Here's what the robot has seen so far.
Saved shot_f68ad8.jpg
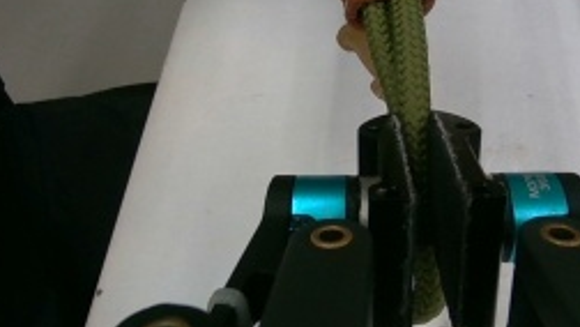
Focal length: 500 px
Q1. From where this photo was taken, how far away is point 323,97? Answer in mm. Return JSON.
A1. {"result_mm": 293}

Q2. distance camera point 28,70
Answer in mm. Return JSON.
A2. {"result_mm": 1214}

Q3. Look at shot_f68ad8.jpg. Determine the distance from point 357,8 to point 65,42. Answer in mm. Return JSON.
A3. {"result_mm": 1292}

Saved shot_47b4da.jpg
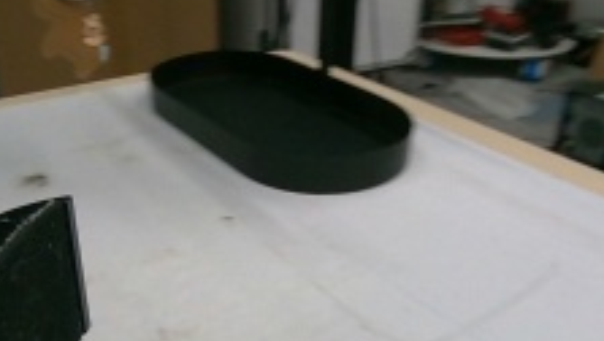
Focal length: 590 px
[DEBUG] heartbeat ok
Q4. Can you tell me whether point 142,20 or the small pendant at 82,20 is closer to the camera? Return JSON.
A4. {"result": "small pendant at 82,20"}

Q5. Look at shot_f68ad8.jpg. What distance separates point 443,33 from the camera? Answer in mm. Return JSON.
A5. {"result_mm": 309}

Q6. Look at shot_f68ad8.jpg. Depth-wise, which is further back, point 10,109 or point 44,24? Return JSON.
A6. {"result": "point 44,24"}

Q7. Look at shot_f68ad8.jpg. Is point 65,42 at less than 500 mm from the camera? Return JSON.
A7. {"result": false}

